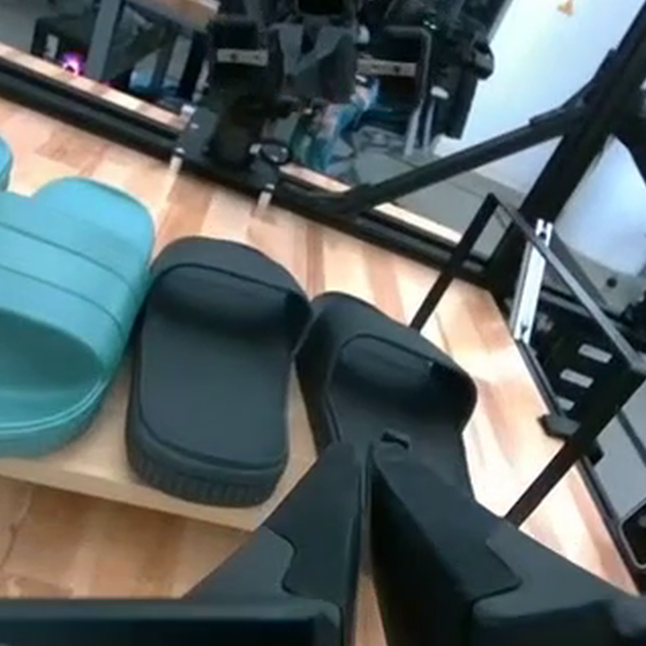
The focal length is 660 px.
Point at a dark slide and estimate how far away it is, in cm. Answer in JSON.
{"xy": [224, 313], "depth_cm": 37.5}
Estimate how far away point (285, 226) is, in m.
0.740
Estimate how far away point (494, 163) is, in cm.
83.9
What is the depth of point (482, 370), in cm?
64.7
